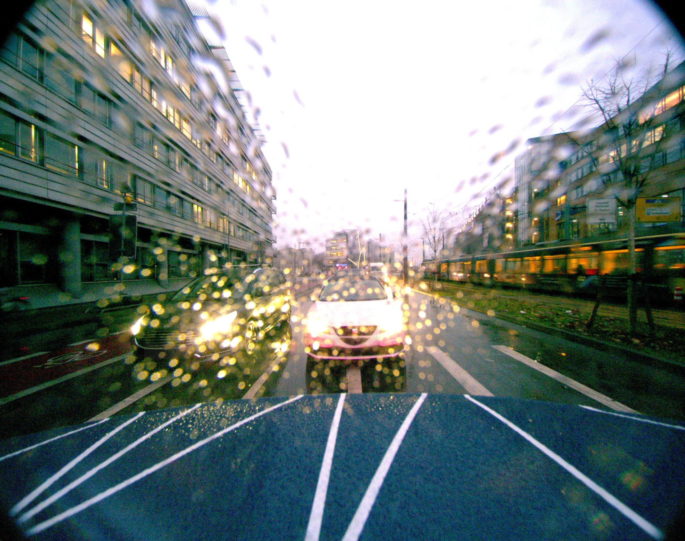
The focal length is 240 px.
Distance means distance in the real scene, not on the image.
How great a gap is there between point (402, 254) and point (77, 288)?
25242 mm

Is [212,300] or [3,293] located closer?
[212,300]

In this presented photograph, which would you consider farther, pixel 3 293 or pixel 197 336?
pixel 3 293

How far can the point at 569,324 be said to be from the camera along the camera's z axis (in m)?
6.76

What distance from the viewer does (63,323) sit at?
27.3 ft

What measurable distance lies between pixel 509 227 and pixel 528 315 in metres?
72.1

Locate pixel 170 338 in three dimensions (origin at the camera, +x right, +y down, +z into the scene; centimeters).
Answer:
(-255, 96, 354)

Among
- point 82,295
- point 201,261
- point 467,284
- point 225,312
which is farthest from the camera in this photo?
point 467,284

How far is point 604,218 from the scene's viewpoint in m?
20.3

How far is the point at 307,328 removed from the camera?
4033mm

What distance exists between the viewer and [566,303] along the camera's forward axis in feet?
38.6

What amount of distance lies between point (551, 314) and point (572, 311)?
184 centimetres

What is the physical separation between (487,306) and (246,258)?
1260 inches

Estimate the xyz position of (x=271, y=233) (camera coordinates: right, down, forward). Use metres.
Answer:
(-14.13, -7.72, 46.92)

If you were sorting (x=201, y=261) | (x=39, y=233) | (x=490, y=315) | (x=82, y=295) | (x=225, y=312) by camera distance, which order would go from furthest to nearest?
1. (x=201, y=261)
2. (x=82, y=295)
3. (x=39, y=233)
4. (x=490, y=315)
5. (x=225, y=312)

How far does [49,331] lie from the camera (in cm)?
765

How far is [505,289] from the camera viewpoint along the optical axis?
20.4 m

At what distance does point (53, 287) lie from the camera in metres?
10.7

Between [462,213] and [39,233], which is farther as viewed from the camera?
[462,213]

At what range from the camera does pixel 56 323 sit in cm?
848

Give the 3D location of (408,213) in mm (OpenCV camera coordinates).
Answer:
(6429, -5943, 24086)

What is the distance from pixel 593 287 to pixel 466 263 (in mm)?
13921

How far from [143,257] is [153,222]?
2.89 m
